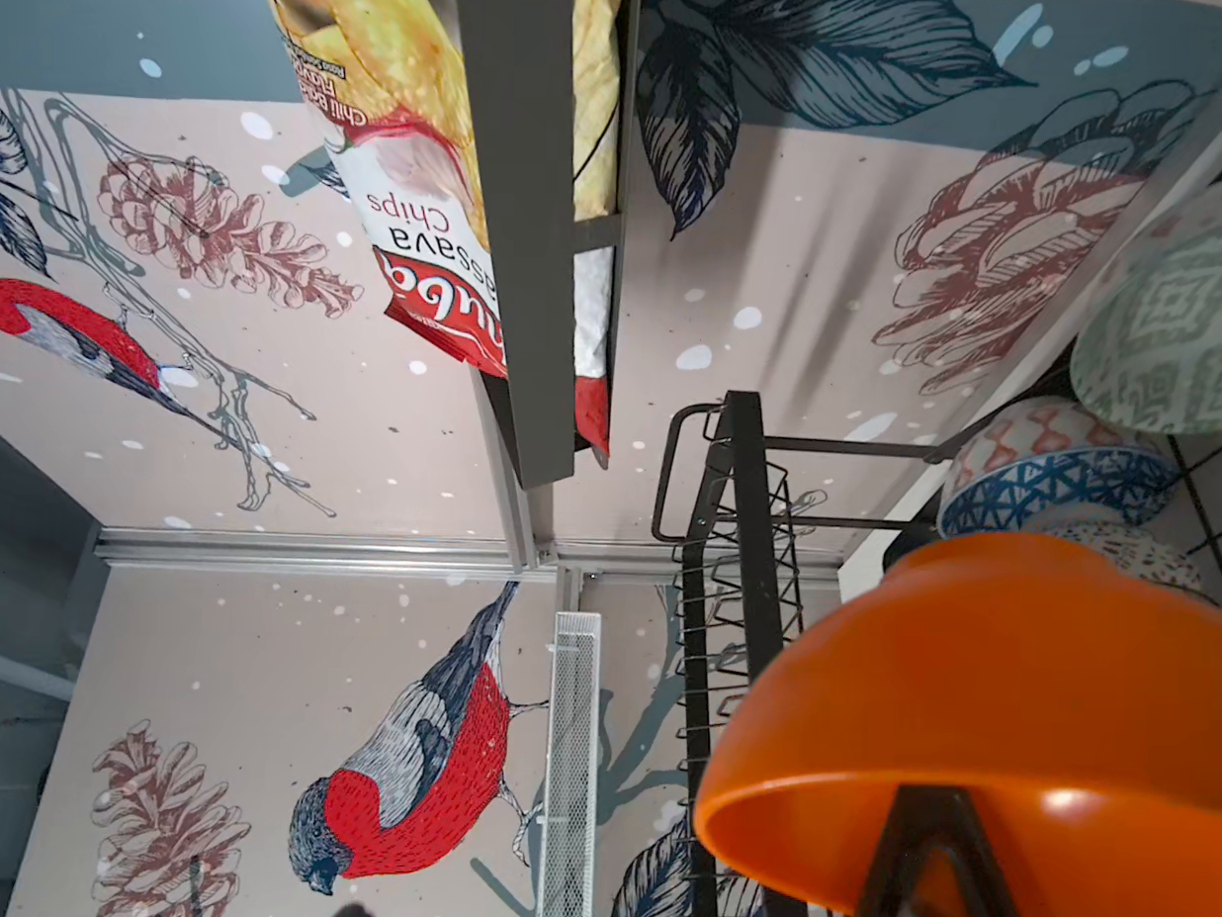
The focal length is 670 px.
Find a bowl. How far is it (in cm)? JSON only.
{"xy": [1046, 455], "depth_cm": 33.8}
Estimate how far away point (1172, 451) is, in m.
0.345
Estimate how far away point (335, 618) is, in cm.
84.8
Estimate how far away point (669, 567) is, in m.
0.894
